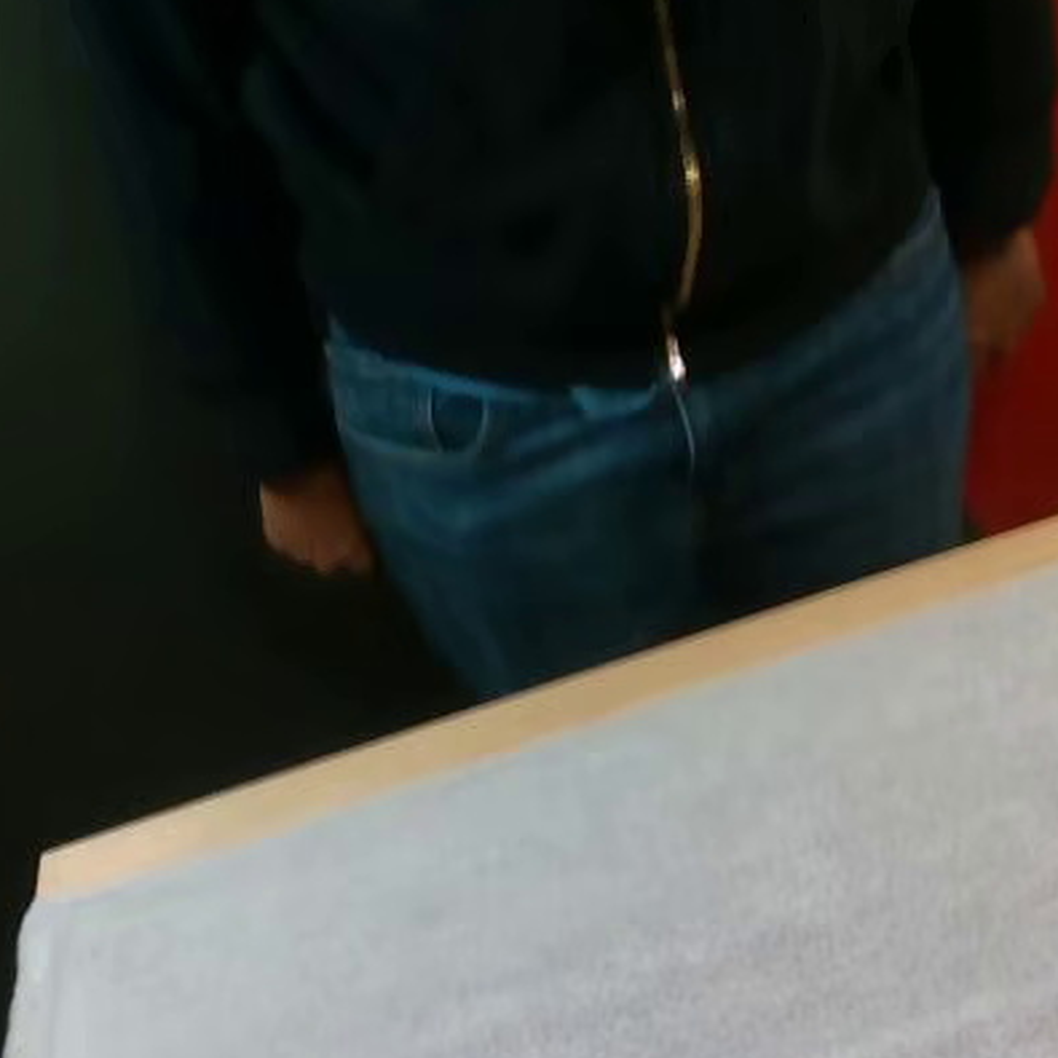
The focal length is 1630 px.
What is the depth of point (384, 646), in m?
1.23
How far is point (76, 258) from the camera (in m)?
1.08
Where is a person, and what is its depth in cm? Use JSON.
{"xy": [649, 301], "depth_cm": 86.8}
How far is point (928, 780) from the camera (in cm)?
74.6
